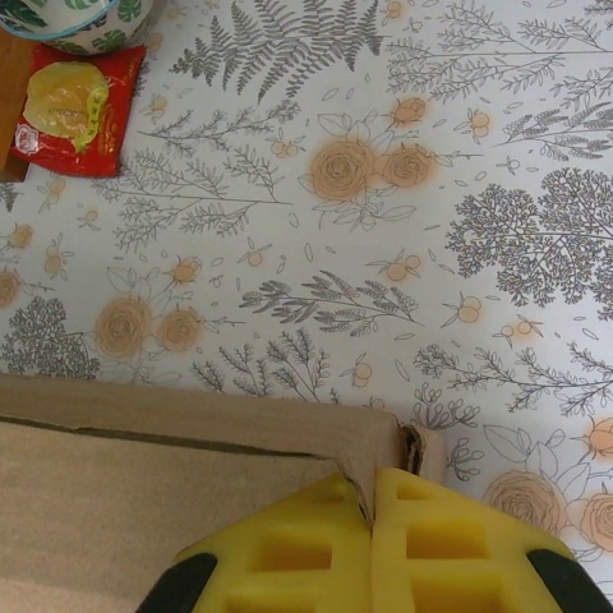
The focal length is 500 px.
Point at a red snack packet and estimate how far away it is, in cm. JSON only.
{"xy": [72, 124], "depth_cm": 35.0}
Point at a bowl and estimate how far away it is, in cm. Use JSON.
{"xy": [81, 28], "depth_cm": 32.1}
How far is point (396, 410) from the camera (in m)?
0.27
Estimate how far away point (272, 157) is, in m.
0.33
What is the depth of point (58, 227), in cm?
35.0
